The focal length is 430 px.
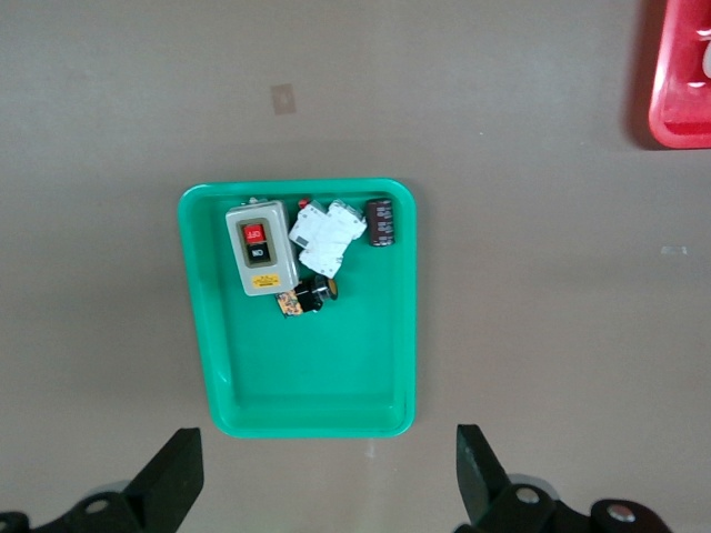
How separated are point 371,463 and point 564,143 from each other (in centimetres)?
48.3

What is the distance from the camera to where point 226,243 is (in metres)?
0.511

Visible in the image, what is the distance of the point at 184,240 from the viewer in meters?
0.483

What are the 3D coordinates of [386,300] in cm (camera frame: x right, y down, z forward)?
(3.3, 3.5, 52.7)

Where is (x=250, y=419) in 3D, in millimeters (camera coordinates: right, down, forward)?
(-145, 198, 576)

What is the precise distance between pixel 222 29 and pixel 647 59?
43.6 centimetres

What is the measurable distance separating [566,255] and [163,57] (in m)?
0.498

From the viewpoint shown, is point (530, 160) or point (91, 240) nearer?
point (530, 160)

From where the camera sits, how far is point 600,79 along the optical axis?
44.2 centimetres

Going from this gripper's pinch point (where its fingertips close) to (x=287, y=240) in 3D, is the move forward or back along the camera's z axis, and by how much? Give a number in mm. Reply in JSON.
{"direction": "forward", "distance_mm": 302}

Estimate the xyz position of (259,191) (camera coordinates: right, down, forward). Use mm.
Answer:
(-108, -87, 469)

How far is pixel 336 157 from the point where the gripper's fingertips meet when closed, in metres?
0.366

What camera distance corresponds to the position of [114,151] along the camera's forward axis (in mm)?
484

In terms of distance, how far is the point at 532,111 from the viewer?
0.455 m

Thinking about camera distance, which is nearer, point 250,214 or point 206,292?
point 250,214

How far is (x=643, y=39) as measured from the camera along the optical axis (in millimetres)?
429

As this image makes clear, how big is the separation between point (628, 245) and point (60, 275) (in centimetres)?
69.0

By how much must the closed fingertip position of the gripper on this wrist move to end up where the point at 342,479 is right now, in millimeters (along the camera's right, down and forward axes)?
(-13, 239, 457)

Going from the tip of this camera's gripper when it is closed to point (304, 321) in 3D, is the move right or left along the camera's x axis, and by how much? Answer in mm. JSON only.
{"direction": "left", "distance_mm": 57}

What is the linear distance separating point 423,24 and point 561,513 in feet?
1.484

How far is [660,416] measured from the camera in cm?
56.8

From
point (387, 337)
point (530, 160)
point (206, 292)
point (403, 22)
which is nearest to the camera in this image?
point (403, 22)

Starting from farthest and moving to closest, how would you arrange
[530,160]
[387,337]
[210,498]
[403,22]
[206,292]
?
[210,498] → [387,337] → [206,292] → [530,160] → [403,22]

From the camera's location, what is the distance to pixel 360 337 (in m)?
0.544

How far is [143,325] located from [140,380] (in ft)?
0.276

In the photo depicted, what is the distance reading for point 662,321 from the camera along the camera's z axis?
1.722ft

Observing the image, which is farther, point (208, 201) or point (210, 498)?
point (210, 498)
